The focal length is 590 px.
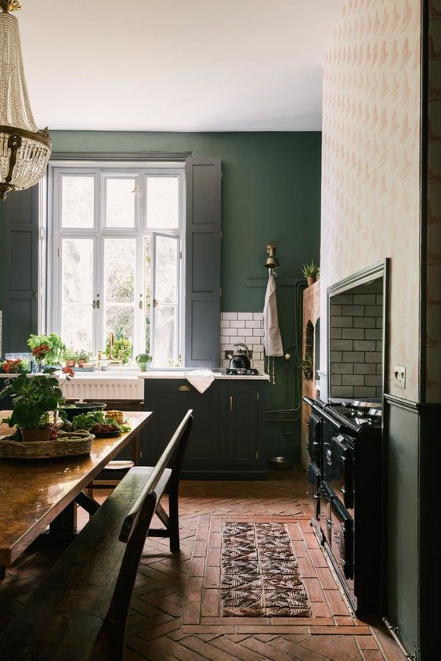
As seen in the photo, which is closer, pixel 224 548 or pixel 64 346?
pixel 224 548

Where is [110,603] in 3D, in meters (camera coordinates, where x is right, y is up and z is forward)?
(-0.38, -0.95, 2.08)

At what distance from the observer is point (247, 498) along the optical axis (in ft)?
18.5

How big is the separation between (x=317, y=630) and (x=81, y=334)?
5.08 metres

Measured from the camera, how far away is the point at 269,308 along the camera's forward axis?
6988 millimetres

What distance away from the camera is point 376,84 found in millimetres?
3510

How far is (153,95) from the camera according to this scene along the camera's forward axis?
629 cm

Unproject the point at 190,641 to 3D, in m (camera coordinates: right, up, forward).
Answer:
(-0.15, -1.54, 2.94)

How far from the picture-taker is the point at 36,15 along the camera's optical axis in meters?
4.74

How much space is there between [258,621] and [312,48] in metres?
4.53

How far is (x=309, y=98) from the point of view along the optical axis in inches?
245

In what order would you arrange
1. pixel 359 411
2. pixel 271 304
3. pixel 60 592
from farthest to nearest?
pixel 271 304 → pixel 359 411 → pixel 60 592

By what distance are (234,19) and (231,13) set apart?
0.27 feet

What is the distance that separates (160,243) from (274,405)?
2376 mm

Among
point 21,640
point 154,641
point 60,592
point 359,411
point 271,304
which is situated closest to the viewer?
point 21,640

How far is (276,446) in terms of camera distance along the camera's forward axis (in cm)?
718

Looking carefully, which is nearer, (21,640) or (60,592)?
(21,640)

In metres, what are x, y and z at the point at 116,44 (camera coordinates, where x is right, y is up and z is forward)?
(-0.91, 2.50, 5.20)

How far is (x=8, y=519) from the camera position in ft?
6.45

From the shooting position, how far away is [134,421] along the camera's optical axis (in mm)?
4203

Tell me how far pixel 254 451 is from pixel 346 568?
3.14 m

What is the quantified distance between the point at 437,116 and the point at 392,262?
0.77m

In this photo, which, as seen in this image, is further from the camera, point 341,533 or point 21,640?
point 341,533
